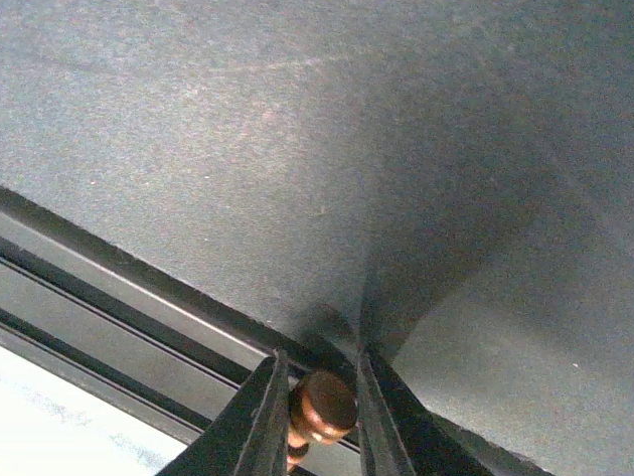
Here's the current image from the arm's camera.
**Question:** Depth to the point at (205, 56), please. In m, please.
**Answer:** 0.069

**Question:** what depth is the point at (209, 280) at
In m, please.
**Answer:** 0.094

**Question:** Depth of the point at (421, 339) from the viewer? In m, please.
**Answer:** 0.088

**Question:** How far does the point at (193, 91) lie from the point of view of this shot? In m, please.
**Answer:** 0.073

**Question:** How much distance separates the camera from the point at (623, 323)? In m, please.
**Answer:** 0.075

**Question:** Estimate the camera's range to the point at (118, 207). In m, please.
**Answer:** 0.090

